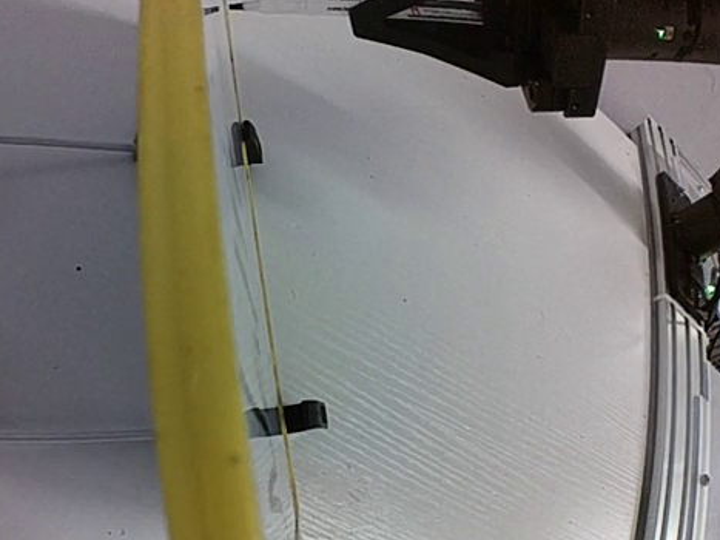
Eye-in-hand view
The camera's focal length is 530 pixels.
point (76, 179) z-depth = 24 cm
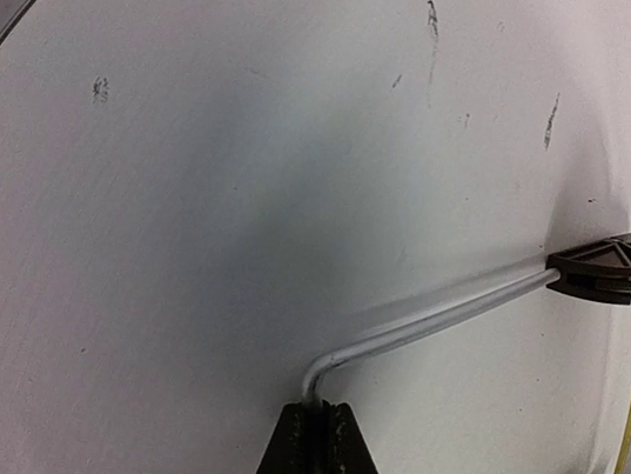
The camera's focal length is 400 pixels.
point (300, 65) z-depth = 10 cm
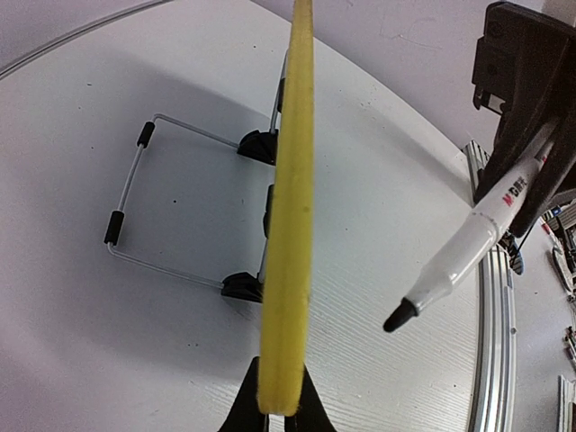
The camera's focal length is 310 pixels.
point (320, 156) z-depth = 38 cm
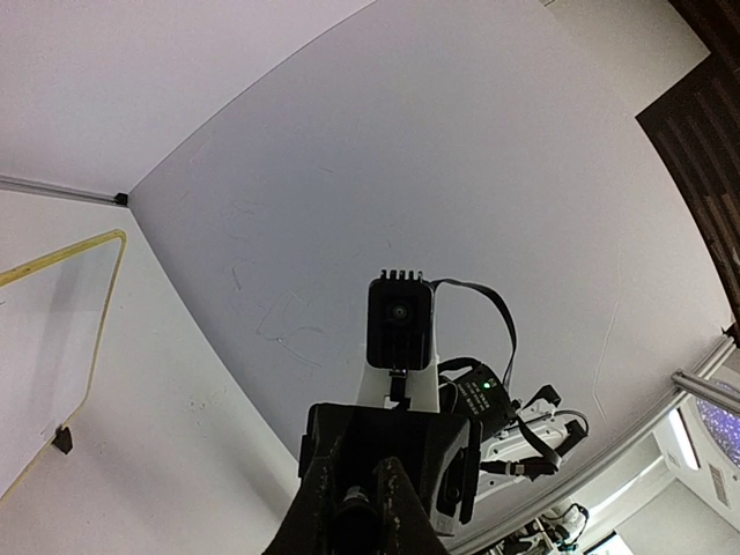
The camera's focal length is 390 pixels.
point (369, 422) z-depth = 20 cm
